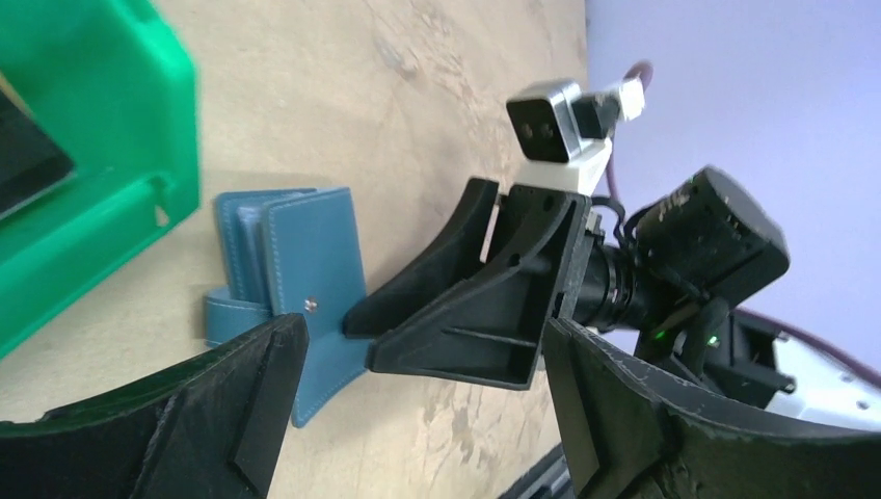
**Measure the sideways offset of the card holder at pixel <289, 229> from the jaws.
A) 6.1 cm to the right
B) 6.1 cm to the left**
B) 6.1 cm to the left

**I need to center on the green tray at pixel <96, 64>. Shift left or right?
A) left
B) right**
A) left

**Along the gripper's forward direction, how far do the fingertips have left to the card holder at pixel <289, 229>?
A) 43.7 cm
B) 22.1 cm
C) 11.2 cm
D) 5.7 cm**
D) 5.7 cm

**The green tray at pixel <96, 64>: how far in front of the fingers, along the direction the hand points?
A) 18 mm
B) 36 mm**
B) 36 mm

